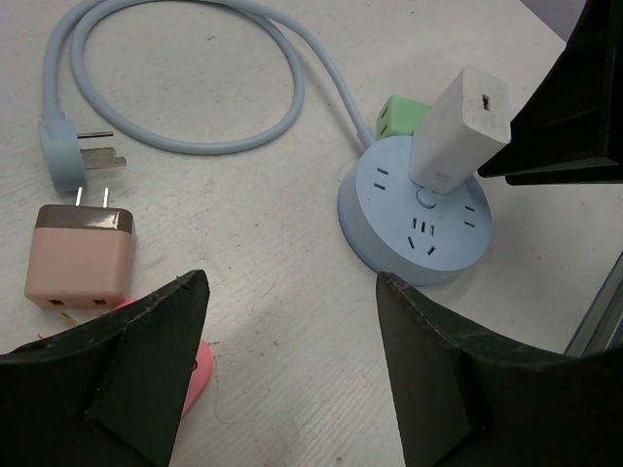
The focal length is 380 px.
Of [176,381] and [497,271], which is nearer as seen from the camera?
[176,381]

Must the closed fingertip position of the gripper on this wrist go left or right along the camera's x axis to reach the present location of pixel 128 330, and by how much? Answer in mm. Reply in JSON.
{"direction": "left", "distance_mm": 35}

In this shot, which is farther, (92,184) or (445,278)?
(445,278)

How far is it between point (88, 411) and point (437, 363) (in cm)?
6.9

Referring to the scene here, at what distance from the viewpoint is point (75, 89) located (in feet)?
0.776

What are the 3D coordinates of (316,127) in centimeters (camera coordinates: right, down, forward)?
(0.9, -8.1, 28.4)

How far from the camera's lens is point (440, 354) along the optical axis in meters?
0.077

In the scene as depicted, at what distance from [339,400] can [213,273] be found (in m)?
0.097

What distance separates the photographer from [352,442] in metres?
0.198

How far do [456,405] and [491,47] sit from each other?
1.474ft

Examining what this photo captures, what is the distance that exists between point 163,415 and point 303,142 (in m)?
0.209

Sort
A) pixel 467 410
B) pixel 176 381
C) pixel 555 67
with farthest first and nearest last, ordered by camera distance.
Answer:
1. pixel 555 67
2. pixel 176 381
3. pixel 467 410

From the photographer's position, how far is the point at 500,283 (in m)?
0.273

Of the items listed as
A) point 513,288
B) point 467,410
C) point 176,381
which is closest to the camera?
point 467,410

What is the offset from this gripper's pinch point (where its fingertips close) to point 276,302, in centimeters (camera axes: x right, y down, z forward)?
(-1.0, 2.0, 6.9)

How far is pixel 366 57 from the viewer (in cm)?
33.6

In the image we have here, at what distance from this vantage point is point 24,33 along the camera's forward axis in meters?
0.242

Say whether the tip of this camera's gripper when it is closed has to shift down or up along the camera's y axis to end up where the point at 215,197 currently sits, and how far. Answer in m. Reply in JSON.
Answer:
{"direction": "up", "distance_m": 0.041}

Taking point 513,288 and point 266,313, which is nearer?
point 266,313

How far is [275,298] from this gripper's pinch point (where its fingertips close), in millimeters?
73

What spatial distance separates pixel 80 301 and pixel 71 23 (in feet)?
0.659

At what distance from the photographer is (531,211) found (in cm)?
31.6

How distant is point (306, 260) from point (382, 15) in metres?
0.280

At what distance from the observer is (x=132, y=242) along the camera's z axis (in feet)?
0.622

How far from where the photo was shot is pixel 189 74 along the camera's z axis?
0.269 m

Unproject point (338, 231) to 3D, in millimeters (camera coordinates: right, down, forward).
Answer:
(22, -4, 251)

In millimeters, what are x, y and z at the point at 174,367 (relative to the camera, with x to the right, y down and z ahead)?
(-39, 39, 113)
